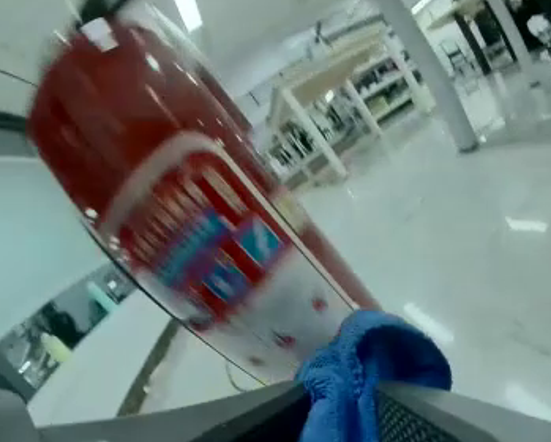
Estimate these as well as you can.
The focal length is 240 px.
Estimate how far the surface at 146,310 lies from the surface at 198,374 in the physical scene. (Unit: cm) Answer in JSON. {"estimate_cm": 91.4}
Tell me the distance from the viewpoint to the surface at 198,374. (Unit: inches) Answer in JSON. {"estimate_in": 27.5}
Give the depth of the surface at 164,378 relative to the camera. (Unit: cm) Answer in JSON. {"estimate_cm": 92.1}
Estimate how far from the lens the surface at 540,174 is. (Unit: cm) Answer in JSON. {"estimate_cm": 29.2}
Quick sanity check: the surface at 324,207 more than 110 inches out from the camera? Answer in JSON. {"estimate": false}
